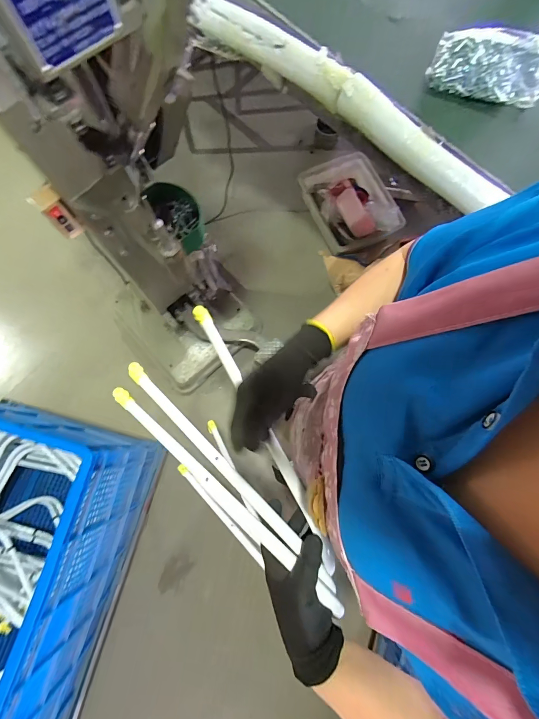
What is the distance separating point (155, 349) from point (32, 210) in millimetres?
1283

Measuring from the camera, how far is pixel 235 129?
2013mm

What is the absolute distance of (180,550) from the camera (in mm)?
1323

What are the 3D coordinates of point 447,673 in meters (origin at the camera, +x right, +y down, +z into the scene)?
(0.102, 0.179, 0.186)

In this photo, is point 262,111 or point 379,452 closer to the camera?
point 379,452

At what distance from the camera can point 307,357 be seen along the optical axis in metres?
0.373

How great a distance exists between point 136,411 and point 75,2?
17.17 inches

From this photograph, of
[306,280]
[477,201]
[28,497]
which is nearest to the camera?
[477,201]

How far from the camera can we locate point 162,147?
1021 mm

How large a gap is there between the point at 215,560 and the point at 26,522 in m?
0.733

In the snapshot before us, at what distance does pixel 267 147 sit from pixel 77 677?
258.1cm

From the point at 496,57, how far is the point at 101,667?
2250 mm

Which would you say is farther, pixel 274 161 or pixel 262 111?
pixel 262 111

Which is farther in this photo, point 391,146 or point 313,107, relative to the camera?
point 313,107

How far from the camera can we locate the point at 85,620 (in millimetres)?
1020

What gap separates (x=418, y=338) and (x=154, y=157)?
1.143m

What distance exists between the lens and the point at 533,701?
12.4cm

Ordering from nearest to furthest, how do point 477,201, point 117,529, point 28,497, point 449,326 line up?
point 449,326 < point 477,201 < point 117,529 < point 28,497

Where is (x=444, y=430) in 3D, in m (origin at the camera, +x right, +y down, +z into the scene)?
(0.109, 0.044, 0.202)

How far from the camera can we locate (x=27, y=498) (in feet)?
4.037

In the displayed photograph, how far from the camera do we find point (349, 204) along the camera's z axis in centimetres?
159.8

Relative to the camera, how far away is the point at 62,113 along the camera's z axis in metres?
0.280

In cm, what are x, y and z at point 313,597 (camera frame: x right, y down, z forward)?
(4.7, 25.1, 34.3)
